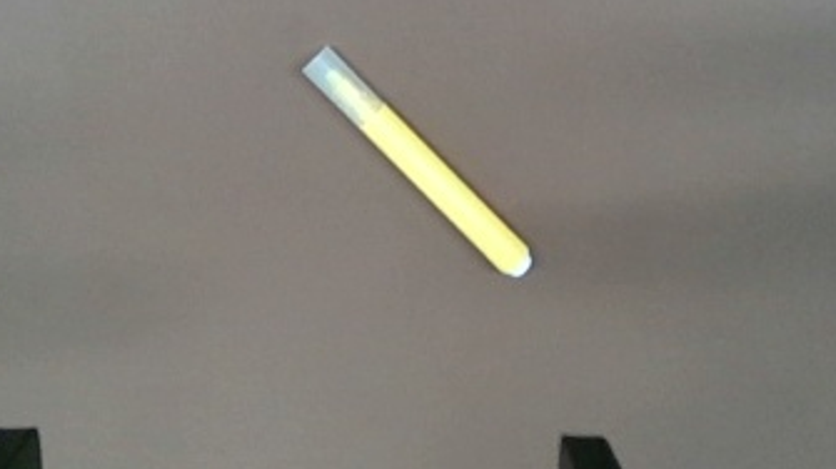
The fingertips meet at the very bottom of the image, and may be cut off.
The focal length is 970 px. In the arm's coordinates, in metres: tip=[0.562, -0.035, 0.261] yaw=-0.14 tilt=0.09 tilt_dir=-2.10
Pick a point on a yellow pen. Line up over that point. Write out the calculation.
Yellow pen: at (418, 168)
Where the gripper would land: (362, 132)
Gap right in the picture ≈ 0.024 m
Gap up in the picture ≈ -0.017 m
Picture right, in the arm's axes = (cos(yaw), sin(yaw)) = (cos(-0.14), sin(-0.14)) = (0.990, -0.140)
Picture up, in the arm's axes = (-sin(yaw), cos(yaw)) = (0.140, 0.990)
Move = gap right × picture right + gap up × picture up = 0.024 × (0.990, -0.140) + (-0.017) × (0.140, 0.990) = (0.021, -0.020) m
Target = tip + move = (0.562, -0.035) + (0.021, -0.020) = (0.583, -0.055) m
Distance to move = √(0.021² + (-0.020)²) = 0.029 m
Lined up to begin with (within 0.02 m)? 0.029 ≥ 0.02, so no
